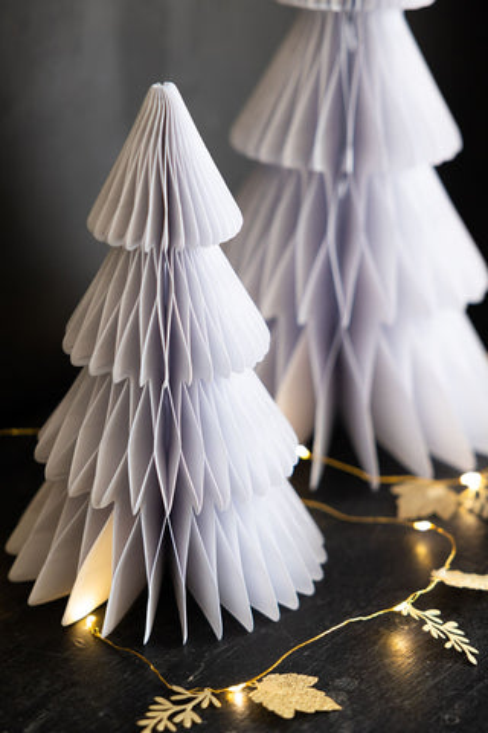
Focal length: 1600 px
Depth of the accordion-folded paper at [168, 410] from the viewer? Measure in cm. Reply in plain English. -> From the lens, the accordion-folded paper at [168, 410] is about 62.9 centimeters away.
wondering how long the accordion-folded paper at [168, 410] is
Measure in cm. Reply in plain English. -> End to end, the accordion-folded paper at [168, 410] spans about 21.5 centimeters.
